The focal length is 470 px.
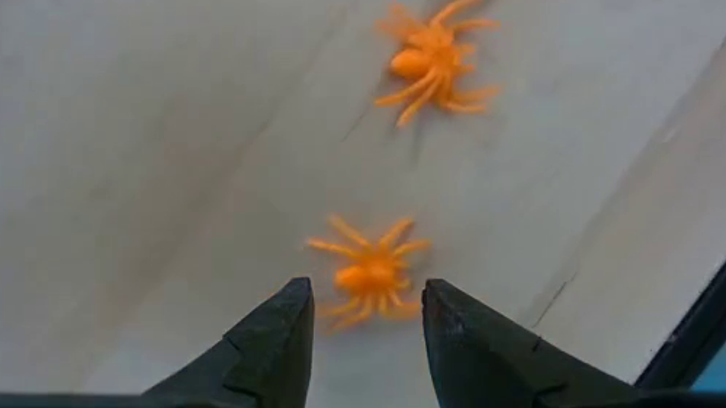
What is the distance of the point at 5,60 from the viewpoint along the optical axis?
8.6 centimetres

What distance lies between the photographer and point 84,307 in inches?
3.86

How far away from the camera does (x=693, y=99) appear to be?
0.460ft

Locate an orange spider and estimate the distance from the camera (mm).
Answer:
(370, 272), 117 mm

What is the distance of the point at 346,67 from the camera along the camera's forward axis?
0.107 meters

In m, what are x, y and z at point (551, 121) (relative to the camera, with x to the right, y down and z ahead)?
(0.049, -0.021, 0.127)

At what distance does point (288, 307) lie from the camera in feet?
0.281

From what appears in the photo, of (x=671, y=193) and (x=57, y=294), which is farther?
(x=671, y=193)

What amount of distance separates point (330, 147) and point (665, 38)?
98mm

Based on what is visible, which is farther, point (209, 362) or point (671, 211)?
point (671, 211)

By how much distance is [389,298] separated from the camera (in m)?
0.121

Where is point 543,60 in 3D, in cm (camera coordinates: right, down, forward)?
(4.5, -3.6, 12.3)

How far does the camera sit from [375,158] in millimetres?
113

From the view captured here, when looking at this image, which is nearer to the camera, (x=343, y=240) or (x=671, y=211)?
(x=343, y=240)

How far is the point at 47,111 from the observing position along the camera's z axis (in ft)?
0.294

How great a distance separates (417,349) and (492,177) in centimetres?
5.0

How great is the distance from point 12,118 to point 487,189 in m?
0.108
